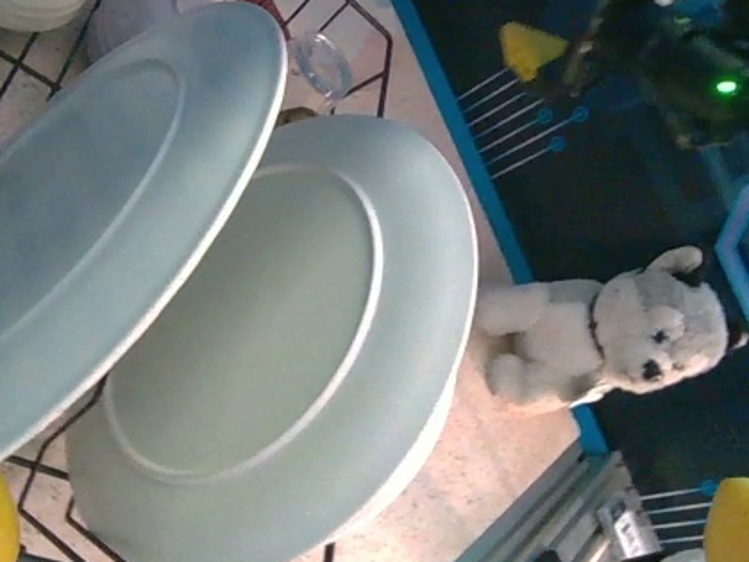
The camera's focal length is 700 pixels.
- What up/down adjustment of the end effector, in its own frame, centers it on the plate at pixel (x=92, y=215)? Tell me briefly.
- Go 2.4 centimeters down.
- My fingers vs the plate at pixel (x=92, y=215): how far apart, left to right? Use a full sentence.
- Taken left-right from the claw, the plate at pixel (x=92, y=215) is located 9.4 centimeters left.
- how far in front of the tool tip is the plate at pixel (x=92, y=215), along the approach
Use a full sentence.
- The forward distance from the fingertips along the tool axis to the plate at pixel (x=92, y=215) is 15.5 centimeters.
